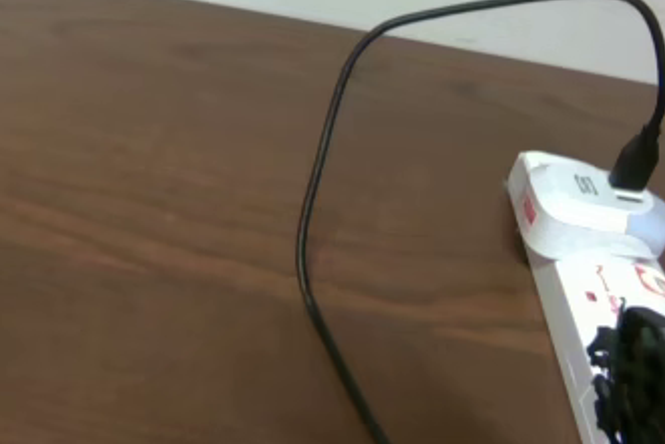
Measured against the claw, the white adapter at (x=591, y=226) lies right.
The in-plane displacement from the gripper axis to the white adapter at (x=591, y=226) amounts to 0.157 m right and 0.100 m down.
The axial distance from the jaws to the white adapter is 0.201 m.
